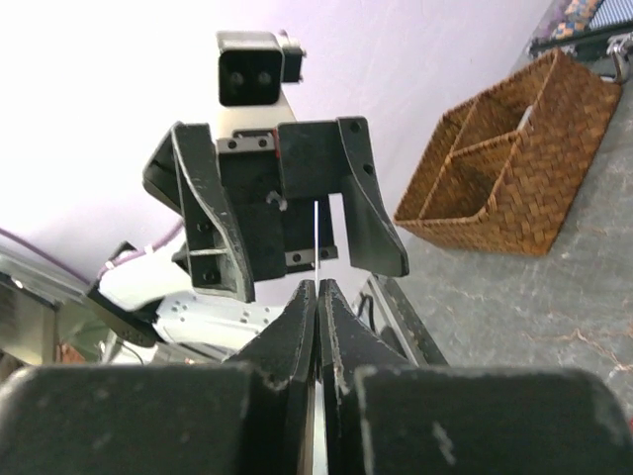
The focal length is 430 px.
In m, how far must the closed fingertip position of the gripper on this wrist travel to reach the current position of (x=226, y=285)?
0.102

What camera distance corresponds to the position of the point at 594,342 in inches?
12.11

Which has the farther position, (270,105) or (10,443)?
(270,105)

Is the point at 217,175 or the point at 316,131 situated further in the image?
the point at 316,131

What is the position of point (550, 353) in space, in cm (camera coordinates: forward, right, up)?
(34.1, 19.0, -9.4)

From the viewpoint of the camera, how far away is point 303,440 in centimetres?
5.7

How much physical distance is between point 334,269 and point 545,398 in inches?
32.48

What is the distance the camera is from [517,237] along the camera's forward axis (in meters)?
0.397

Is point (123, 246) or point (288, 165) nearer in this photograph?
point (288, 165)

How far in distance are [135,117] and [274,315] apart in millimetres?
455

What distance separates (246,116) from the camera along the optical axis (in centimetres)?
29.2

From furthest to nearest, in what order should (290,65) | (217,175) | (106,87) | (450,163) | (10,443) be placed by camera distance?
(106,87), (450,163), (290,65), (217,175), (10,443)

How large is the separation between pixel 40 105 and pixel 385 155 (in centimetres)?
60.7

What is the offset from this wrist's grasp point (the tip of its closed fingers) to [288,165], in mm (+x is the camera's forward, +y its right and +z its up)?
(132, -19, 65)

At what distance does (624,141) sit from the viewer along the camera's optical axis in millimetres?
376

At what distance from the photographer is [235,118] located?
289mm

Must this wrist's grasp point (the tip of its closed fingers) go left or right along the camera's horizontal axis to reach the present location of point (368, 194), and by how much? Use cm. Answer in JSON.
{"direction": "right", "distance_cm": 3.0}

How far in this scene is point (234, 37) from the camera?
26.7cm

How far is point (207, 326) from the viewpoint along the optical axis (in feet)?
1.767

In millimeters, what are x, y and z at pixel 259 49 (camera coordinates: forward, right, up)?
(265, -35, 116)

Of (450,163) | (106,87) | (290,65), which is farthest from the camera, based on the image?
(106,87)

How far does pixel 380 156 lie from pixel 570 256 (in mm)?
456

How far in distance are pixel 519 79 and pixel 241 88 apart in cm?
34.4

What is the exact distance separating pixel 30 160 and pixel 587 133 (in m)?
0.841

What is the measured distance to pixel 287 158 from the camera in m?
0.281

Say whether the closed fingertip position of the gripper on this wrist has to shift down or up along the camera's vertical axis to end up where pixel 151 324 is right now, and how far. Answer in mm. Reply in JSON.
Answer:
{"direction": "down", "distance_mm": 96}

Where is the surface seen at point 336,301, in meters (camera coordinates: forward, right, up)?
(0.119, 0.006, -0.018)
